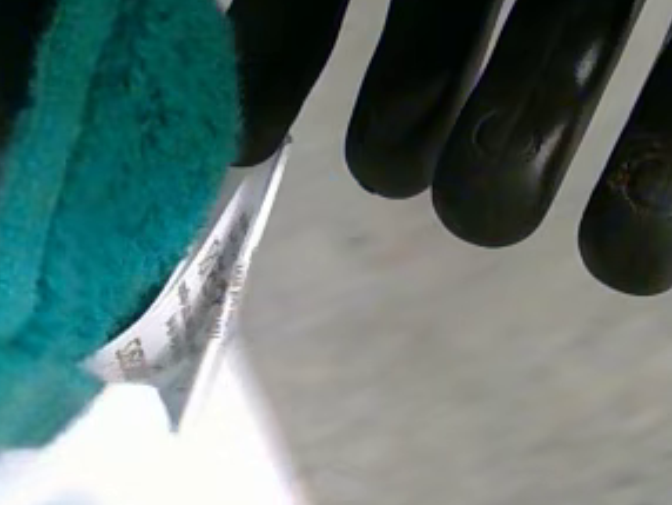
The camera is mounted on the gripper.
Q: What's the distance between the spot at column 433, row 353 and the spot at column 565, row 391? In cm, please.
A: Roughly 8.6 cm.
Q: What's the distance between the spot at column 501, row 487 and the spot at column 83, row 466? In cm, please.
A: Roughly 29.9 cm.
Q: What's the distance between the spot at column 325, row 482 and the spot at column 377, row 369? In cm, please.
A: Roughly 8.8 cm.
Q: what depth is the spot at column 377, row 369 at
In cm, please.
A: Roughly 60.1 cm.
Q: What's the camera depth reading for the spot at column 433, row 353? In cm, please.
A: Roughly 59.3 cm.
